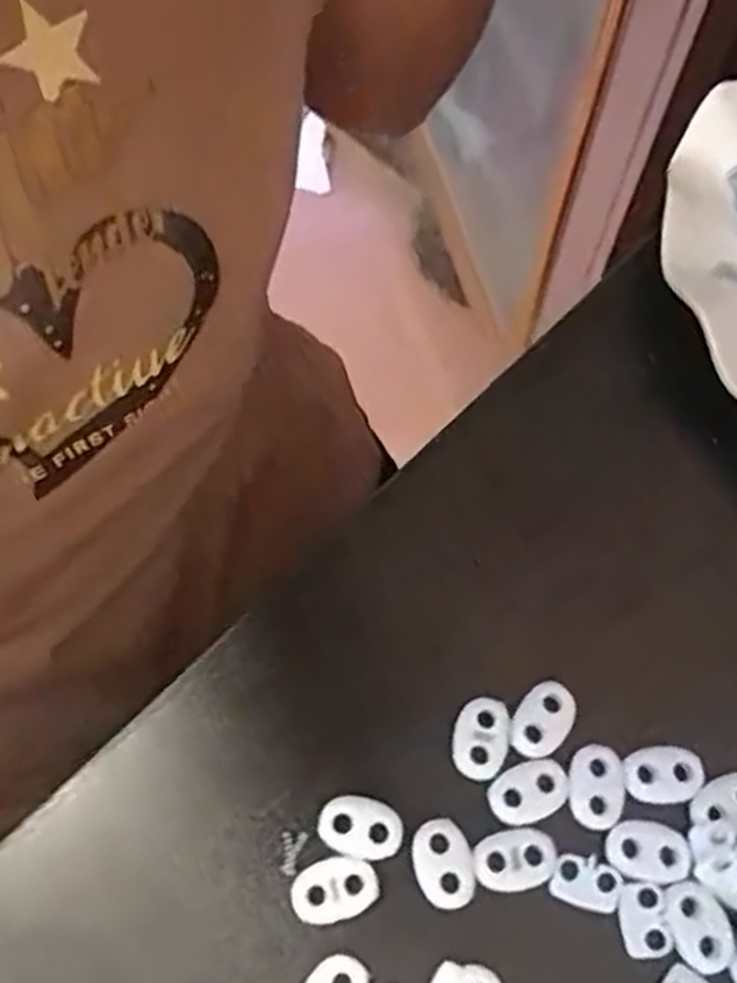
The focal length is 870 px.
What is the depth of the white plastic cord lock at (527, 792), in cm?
23.9
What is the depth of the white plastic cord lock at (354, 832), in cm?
23.4
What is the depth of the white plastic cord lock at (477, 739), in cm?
24.3
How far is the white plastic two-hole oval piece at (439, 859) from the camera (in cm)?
23.2
